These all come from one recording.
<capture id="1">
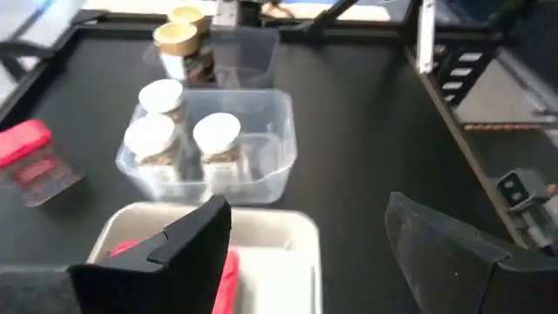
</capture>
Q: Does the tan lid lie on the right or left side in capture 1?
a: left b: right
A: a: left
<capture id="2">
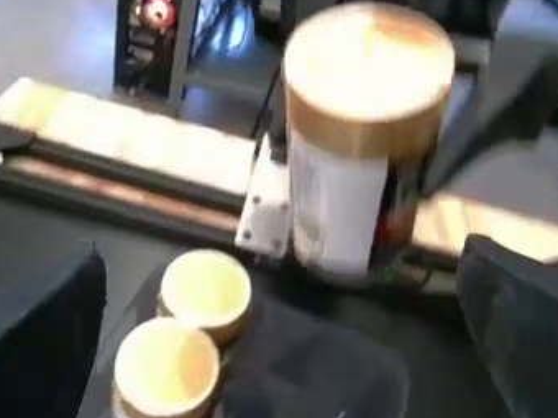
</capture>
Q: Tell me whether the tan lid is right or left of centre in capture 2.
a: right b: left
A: a: right
